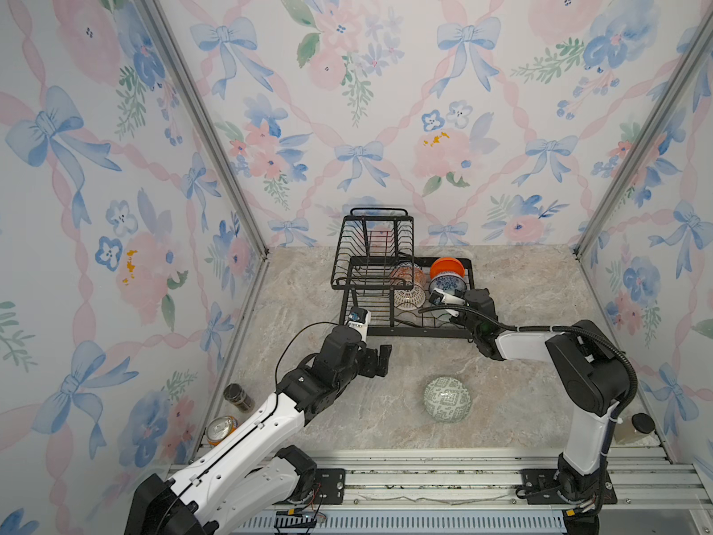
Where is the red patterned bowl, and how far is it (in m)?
(407, 273), 0.821 m
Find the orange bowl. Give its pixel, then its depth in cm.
(444, 265), 107.3 cm
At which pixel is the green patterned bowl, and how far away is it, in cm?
(447, 400), 87.3 cm
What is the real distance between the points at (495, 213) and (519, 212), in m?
0.079
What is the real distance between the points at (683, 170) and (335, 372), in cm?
95.5
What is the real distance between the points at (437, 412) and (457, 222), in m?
0.645
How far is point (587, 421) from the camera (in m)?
0.556
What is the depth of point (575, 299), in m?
1.094
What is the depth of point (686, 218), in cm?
81.1
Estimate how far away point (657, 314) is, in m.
0.902
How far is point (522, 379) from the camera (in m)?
0.921
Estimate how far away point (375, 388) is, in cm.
90.3
